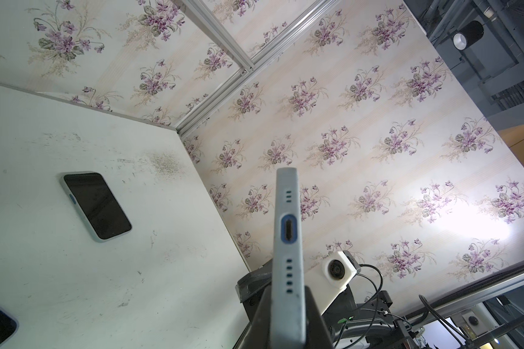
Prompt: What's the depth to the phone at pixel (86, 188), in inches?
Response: 16.9

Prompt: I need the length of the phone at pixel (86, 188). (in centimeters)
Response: 15.0

